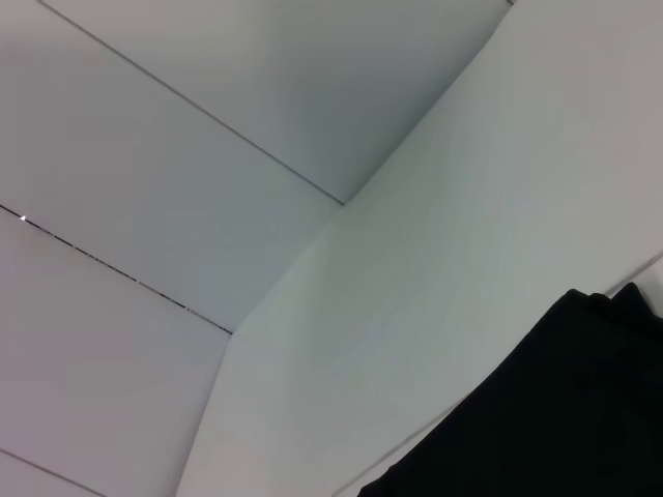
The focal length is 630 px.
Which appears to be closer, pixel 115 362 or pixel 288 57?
pixel 288 57

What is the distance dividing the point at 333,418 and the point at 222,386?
19.74 inches

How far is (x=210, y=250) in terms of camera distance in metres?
1.097

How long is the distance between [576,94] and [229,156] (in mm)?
566

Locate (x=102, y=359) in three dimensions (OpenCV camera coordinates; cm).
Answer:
(-38.9, 18.0, 104.7)

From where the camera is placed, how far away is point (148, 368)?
42.89 inches

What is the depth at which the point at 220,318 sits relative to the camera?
1.202 metres

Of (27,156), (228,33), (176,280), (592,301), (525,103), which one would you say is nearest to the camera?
(592,301)

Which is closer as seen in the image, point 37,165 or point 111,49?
point 111,49

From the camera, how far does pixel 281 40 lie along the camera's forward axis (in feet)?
2.865

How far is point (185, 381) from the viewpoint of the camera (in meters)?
1.118

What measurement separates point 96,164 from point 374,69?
18.30 inches

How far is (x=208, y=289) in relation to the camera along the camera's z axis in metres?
1.157

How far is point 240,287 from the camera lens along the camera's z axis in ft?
3.765

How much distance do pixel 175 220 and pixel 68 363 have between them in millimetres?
285

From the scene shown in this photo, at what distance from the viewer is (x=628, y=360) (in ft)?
1.097

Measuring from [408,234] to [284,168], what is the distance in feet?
1.080

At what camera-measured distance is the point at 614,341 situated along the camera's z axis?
1.141ft

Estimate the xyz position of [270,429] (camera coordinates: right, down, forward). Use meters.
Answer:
(-0.081, 0.217, 0.767)

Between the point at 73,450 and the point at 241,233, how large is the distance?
0.420 metres

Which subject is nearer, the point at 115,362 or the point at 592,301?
the point at 592,301

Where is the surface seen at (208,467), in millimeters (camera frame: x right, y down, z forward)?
(-183, 309, 902)

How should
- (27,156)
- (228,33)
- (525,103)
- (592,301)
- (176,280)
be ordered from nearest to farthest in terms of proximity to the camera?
1. (592,301)
2. (525,103)
3. (228,33)
4. (27,156)
5. (176,280)
